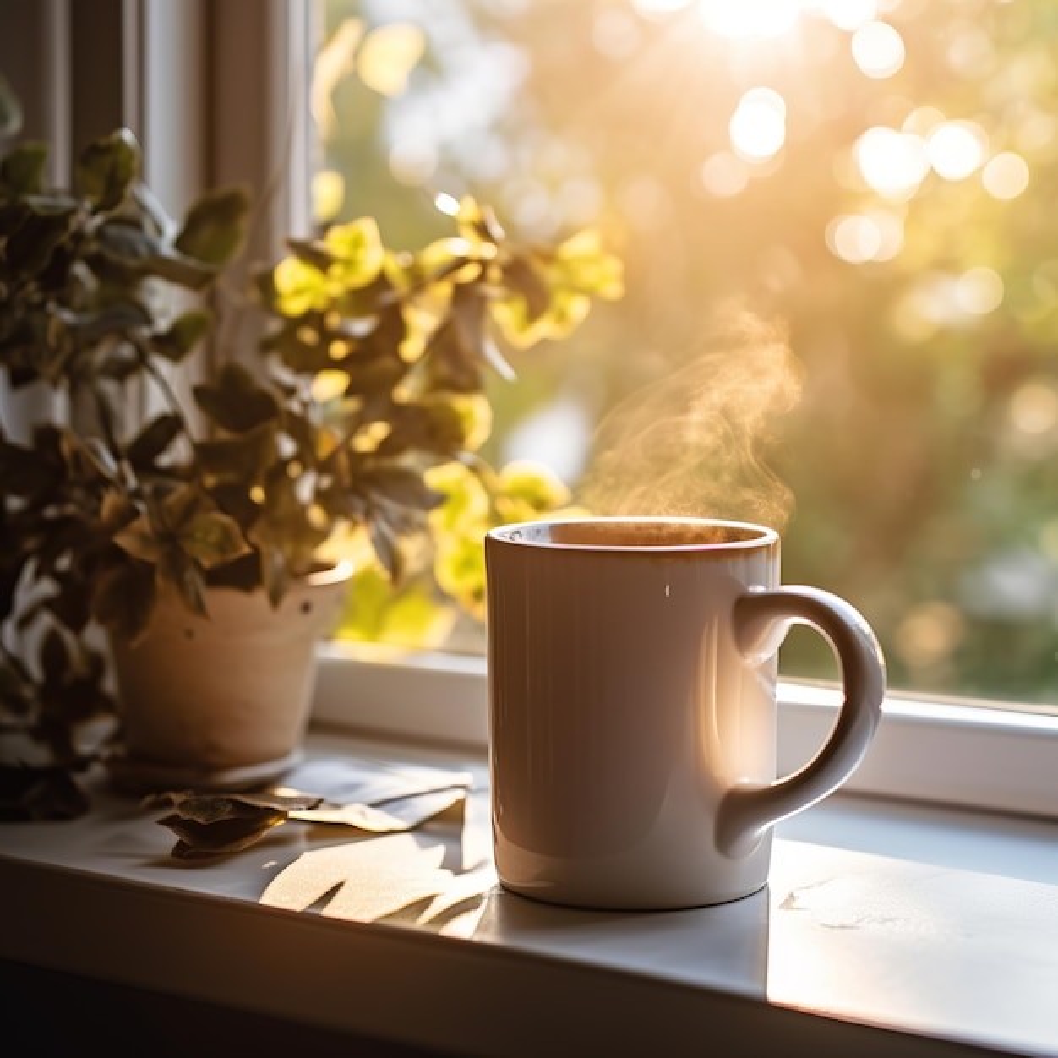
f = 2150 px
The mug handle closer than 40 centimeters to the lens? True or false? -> False.
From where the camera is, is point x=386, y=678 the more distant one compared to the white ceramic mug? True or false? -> True.
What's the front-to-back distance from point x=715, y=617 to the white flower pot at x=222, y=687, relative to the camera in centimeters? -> Roughly 12.2 centimeters farther from the camera.
